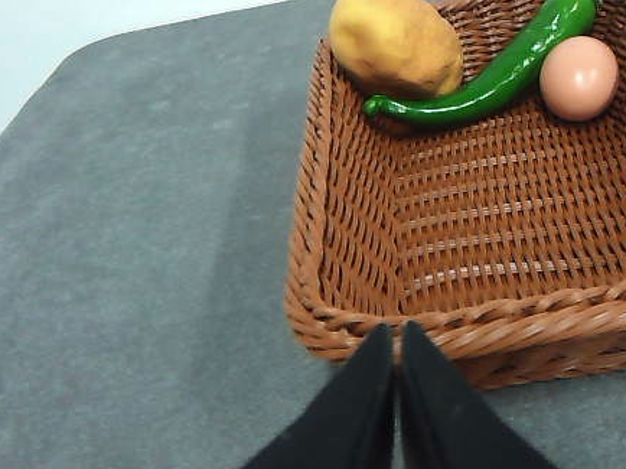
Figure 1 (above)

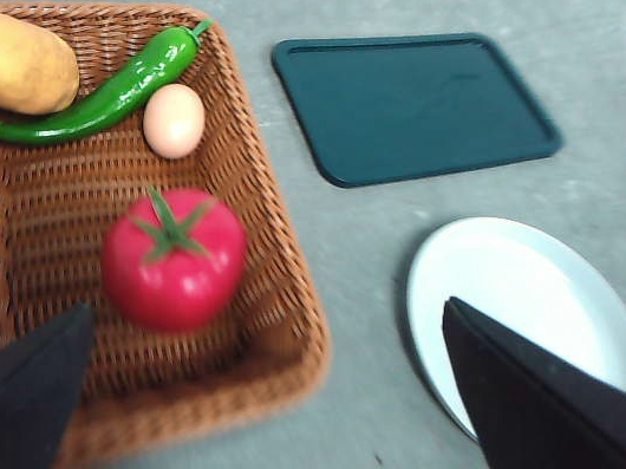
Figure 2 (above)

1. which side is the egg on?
left
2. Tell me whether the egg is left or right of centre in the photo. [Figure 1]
right
